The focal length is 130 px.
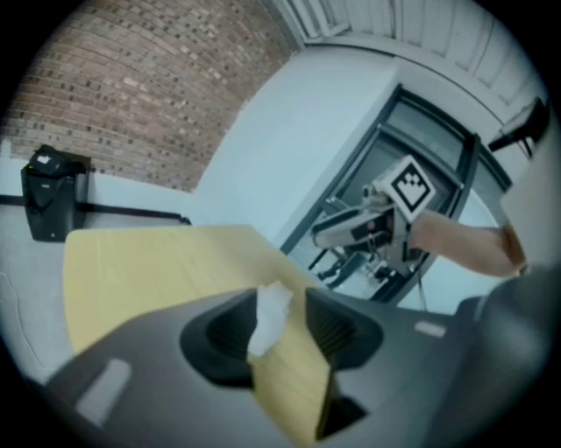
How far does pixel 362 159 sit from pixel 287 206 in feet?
2.448

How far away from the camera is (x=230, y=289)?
25.7 cm

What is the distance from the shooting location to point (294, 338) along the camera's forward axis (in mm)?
236

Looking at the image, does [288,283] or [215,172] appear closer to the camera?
[288,283]

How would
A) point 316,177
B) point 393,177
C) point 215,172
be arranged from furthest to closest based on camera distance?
1. point 215,172
2. point 316,177
3. point 393,177

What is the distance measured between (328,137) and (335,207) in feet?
1.627

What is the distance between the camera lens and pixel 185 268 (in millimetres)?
226

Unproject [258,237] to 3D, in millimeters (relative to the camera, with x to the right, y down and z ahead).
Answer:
(-101, 54, 558)

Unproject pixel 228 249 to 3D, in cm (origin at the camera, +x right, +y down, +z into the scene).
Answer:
(-15.6, 7.3, 36.7)

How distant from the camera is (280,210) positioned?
2.792 ft

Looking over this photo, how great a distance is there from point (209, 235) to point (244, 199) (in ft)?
2.217

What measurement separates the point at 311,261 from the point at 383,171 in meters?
1.118

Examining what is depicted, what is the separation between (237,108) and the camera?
1.052m

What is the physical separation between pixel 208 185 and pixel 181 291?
1309mm

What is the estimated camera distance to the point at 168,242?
0.799ft

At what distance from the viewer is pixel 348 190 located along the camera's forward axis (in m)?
1.101

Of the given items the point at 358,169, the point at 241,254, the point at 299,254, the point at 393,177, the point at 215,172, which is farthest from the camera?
the point at 299,254

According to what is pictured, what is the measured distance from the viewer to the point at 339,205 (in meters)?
0.943

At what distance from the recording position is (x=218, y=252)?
0.331 meters

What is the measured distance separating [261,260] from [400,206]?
392 millimetres

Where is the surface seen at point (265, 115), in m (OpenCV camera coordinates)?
(-0.147, -0.963, 0.968)

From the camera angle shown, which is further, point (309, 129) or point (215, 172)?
point (215, 172)
